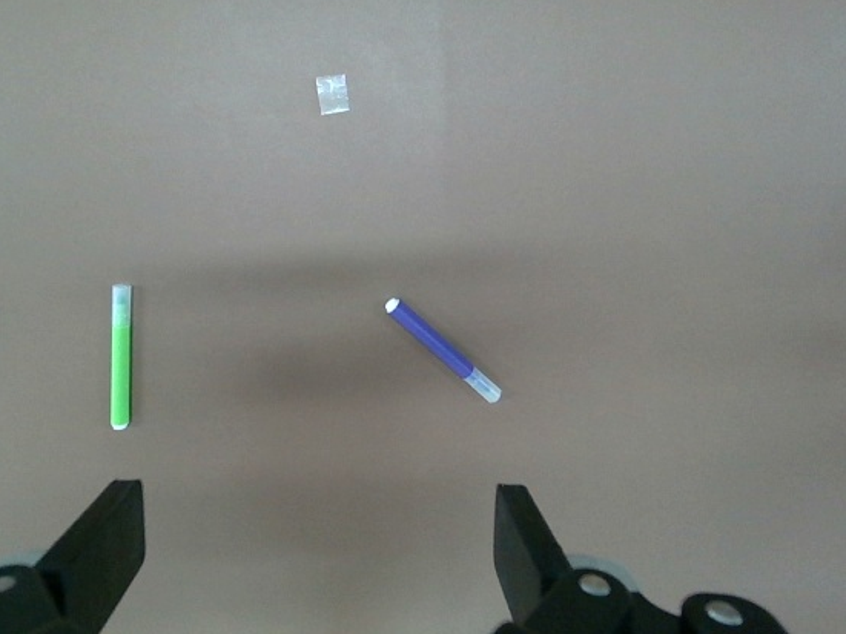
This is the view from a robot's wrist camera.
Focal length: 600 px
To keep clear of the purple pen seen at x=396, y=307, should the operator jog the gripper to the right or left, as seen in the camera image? left
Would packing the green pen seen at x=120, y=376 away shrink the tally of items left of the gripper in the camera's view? yes
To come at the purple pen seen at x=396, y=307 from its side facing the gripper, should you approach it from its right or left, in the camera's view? left
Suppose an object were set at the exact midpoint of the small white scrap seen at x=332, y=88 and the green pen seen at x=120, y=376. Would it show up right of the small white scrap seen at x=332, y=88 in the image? no
